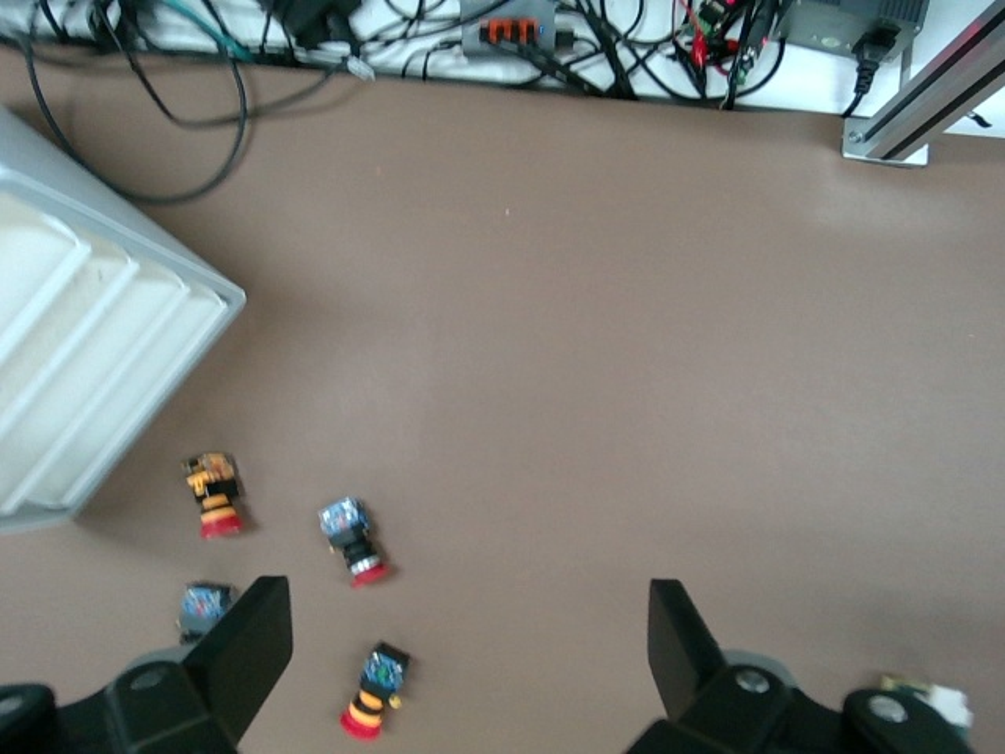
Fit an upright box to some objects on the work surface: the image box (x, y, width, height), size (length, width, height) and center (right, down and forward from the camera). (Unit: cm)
small toy figure: [341, 642, 69, 98], [8.0, 4.1, 2.8], [-11.3, 28.9, 55.6] cm
small toy figure: [319, 498, 69, 89], [8.0, 4.1, 2.7], [-13.8, 15.4, 57.1] cm
small toy figure: [182, 452, 60, 87], [7.9, 3.8, 3.0], [-27.4, 11.3, 58.1] cm

